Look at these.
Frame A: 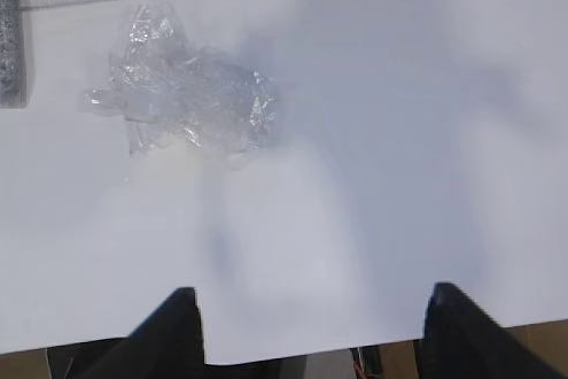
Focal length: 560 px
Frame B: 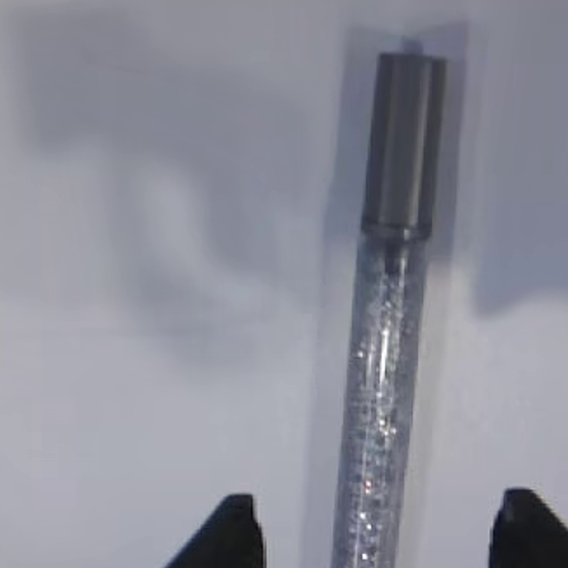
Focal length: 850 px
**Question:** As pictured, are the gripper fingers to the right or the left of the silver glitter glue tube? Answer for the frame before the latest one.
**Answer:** right

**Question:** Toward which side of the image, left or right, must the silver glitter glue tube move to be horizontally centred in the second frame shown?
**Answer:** left

